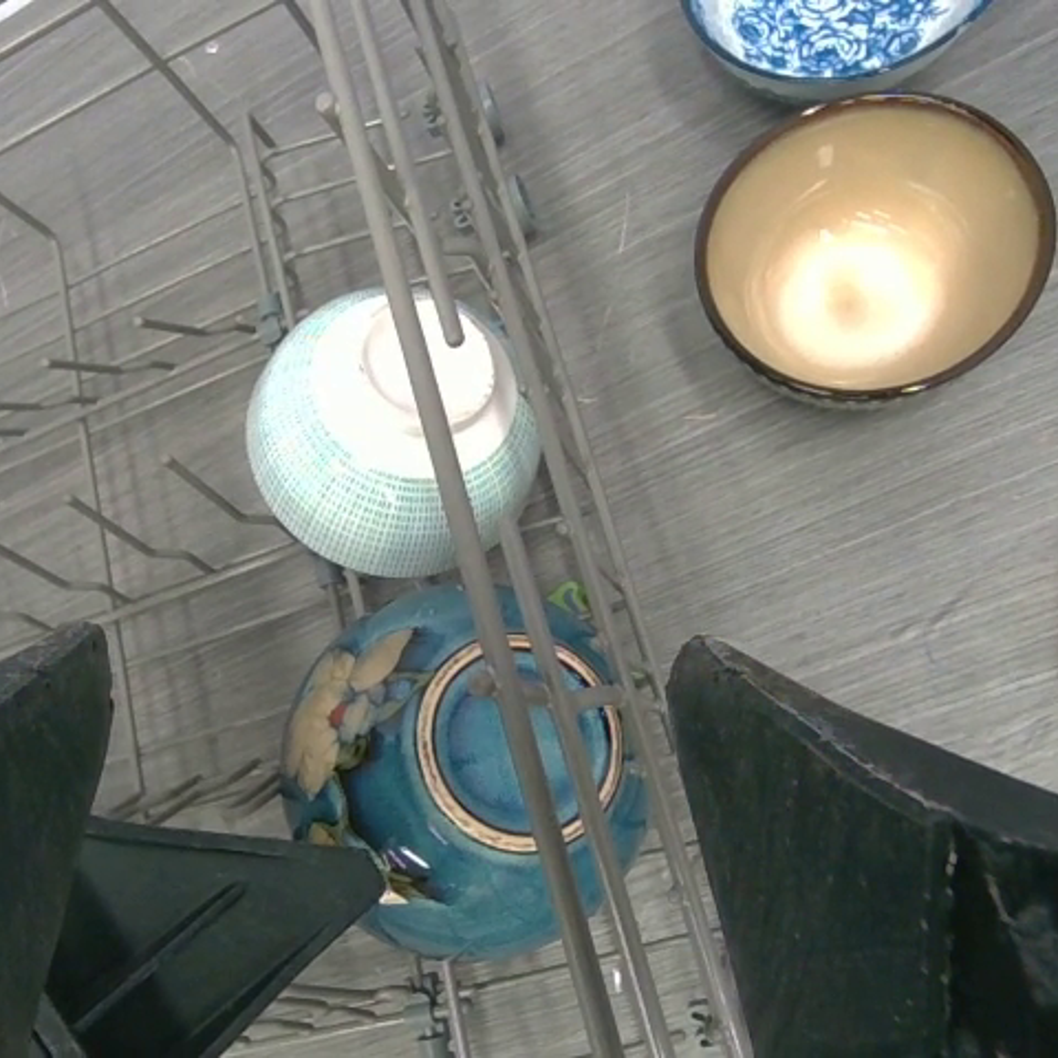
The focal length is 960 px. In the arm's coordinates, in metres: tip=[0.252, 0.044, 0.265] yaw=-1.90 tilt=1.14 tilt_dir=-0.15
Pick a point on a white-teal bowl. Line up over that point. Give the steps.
White-teal bowl: pixel (331, 430)
Spot straight below the gripper: (553, 700)
Error right in the image ≈ -0.075 m
Error up in the image ≈ 0.092 m
Image right, in the arm's axes = (cos(yaw), sin(yaw)) = (cos(-1.90), sin(-1.90)) = (-0.323, -0.946)
Image up, in the arm's axes = (-sin(yaw), cos(yaw)) = (0.946, -0.323)
Move = error right · image right + error up · image up = -0.075 · (-0.323, -0.946) + 0.092 · (0.946, -0.323) = (0.111, 0.041) m
Target = tip + move = (0.252, 0.044) + (0.111, 0.041) = (0.363, 0.085) m
Distance to move = √(0.111² + 0.041²) = 0.118 m
Already lined up (within 0.02 m)? 0.118 ≥ 0.02, so no
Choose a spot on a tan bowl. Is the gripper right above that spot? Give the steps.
Tan bowl: pixel (876, 230)
Spot straight below the gripper: (553, 700)
Error right in the image ≈ 0.106 m
Error up in the image ≈ 0.181 m
Image right, in the arm's axes = (cos(yaw), sin(yaw)) = (cos(-1.90), sin(-1.90)) = (-0.323, -0.946)
Image up, in the arm's axes = (-sin(yaw), cos(yaw)) = (0.946, -0.323)
Move = error right · image right + error up · image up = 0.106 · (-0.323, -0.946) + 0.181 · (0.946, -0.323) = (0.137, -0.159) m
Target = tip + move = (0.252, 0.044) + (0.137, -0.159) = (0.389, -0.115) m
Distance to move = √(0.137² + (-0.159)²) = 0.210 m
Lined up (within 0.02 m)? 0.210 ≥ 0.02, so no
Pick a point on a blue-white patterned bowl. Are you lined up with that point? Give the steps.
Blue-white patterned bowl: pixel (812, 49)
Spot straight below the gripper: (553, 700)
Error right in the image ≈ 0.093 m
Error up in the image ≈ 0.270 m
Image right, in the arm's axes = (cos(yaw), sin(yaw)) = (cos(-1.90), sin(-1.90)) = (-0.323, -0.946)
Image up, in the arm's axes = (-sin(yaw), cos(yaw)) = (0.946, -0.323)
Move = error right · image right + error up · image up = 0.093 · (-0.323, -0.946) + 0.270 · (0.946, -0.323) = (0.225, -0.175) m
Target = tip + move = (0.252, 0.044) + (0.225, -0.175) = (0.477, -0.131) m
Distance to move = √(0.225² + (-0.175)²) = 0.285 m
Lined up (within 0.02 m)? 0.285 ≥ 0.02, so no
